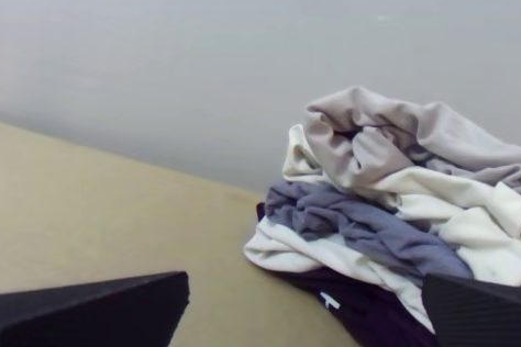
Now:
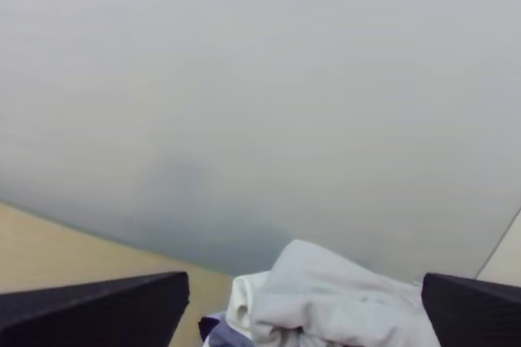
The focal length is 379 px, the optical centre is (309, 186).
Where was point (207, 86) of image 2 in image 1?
[264, 28]
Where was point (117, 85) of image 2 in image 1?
[186, 32]
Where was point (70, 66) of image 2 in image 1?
[146, 20]
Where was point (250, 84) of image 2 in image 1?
[300, 24]
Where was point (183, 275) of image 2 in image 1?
on the gripper
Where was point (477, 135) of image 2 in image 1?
[509, 66]
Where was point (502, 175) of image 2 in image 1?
out of view
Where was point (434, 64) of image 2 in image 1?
[455, 0]
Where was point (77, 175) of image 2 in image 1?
[147, 116]
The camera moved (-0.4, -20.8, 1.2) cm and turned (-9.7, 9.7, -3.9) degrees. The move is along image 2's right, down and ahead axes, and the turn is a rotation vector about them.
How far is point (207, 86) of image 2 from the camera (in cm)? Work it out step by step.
Match in image 1: (264, 28)
Lens distortion: too large to triangulate
Depth by eye ≈ 46.5 cm
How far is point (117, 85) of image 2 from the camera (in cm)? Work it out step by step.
Match in image 1: (186, 32)
Lens distortion: too large to triangulate
Depth by eye ≈ 43.7 cm
